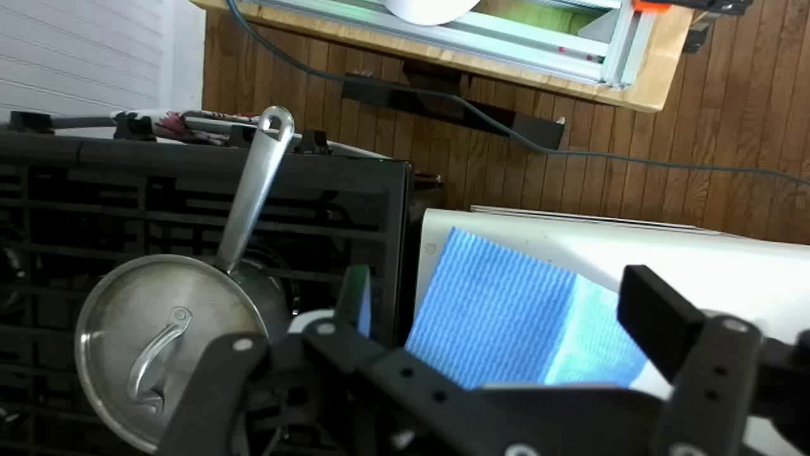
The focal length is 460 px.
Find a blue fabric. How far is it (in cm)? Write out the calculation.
Location: (516, 325)
Opposite edges: (425, 294), (637, 375)
Apparent size = √((637 − 425)² + (375 − 294)²) = 227 px
True size ≈ 24.2 cm
Depth = focal length × true size ÷ apparent size = 460 × 24.2 ÷ 227 = 49.0 cm
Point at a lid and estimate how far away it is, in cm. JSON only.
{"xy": [164, 304], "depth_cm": 42.1}
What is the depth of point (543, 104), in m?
1.348
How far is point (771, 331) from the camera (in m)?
0.480
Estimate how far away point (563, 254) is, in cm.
50.1
